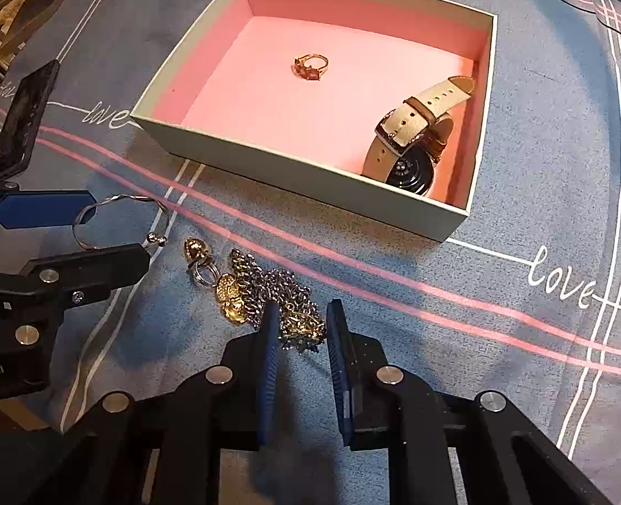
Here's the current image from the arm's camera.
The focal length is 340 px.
(1) Estimate the camera's range to the surface at column 565, row 332.
Solution: Measured from the camera, the surface at column 565, row 332 is 162 mm away.
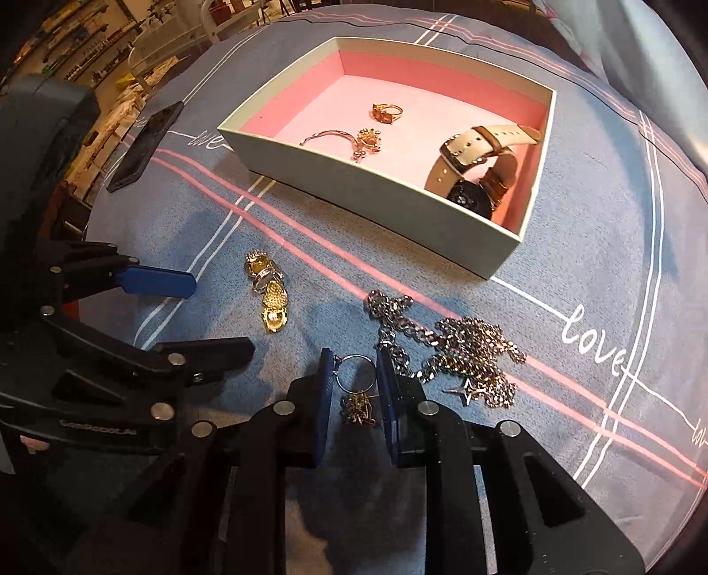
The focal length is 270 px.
(2) Estimate the camera's range to the surface at column 519, row 391.
Solution: Measured from the camera, the surface at column 519, row 391 is 117 mm away.
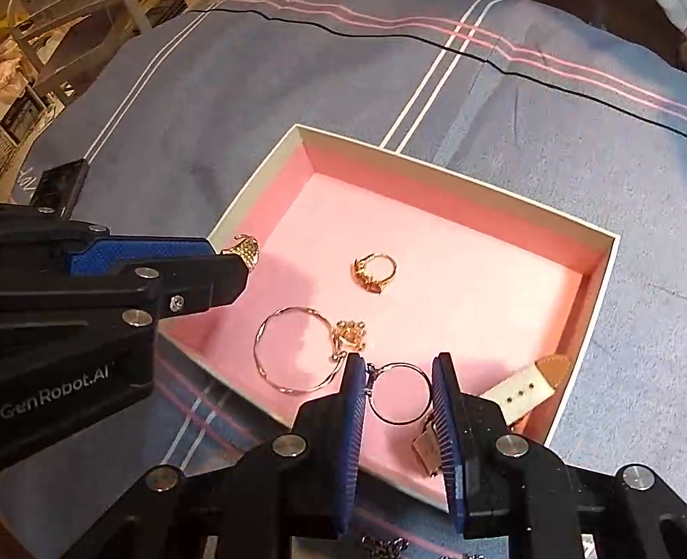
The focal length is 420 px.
(3) Estimate the camera's range to the surface at column 141, row 16.
Solution: Measured from the camera, the surface at column 141, row 16 is 653 mm away.
